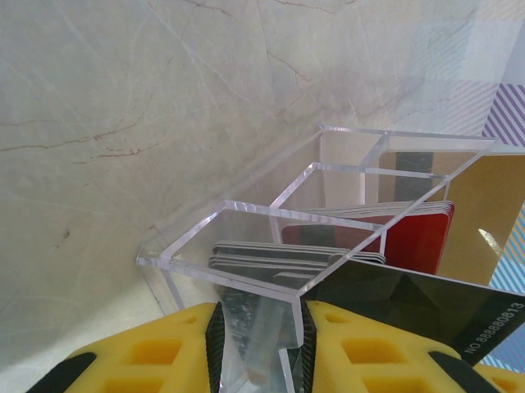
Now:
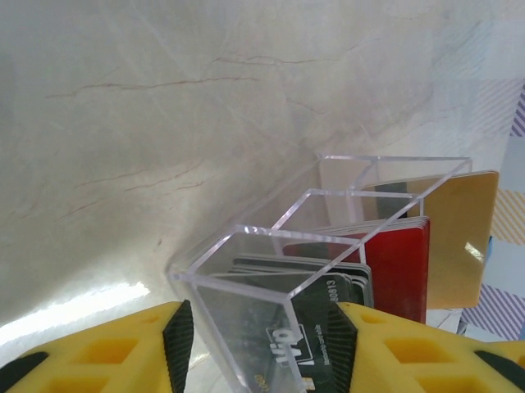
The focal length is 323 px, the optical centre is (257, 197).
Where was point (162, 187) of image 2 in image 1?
[71, 152]
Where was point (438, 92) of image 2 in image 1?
[429, 79]
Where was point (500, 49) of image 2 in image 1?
[487, 45]
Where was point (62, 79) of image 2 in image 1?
out of view
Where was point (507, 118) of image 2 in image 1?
[482, 119]
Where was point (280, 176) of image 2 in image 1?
[250, 154]
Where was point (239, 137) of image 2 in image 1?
[199, 92]
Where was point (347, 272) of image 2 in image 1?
moved
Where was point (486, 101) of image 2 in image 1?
[467, 98]
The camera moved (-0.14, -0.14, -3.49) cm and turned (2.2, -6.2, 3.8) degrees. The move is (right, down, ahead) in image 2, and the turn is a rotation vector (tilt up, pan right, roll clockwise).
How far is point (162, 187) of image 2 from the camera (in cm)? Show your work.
Match in image 1: (71, 152)
Lens distortion: small
Corrected for the turn = (71, 152) rotated by (-2.2, 6.2, -3.8) degrees = (114, 177)
Shift in x = 114 - 162 = -48 px
Pixels from centre = 114 - 257 = -143 px
Depth = (focal length × move right - pixels from centre × move ahead) / shift = (323 × (-0.14) - (-143) × (-3.49)) / (-48) = (-45.22 - 499.07) / (-48) = -544.29 / (-48) = 11.3 cm
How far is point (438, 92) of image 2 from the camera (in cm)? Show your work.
Match in image 1: (429, 79)
Lens distortion: small
Corrected for the turn = (429, 79) rotated by (-2.2, 6.2, -3.8) degrees = (465, 73)
Shift in x = 465 - 438 = 27 px
Pixels from centre = 465 - 257 = 208 px
Depth = (focal length × move right - pixels from centre × move ahead) / shift = (323 × (-0.14) - 208 × (-3.49)) / 27 = (-45.22 - (-725.92)) / 27 = 680.7 / 27 = 25.2 cm
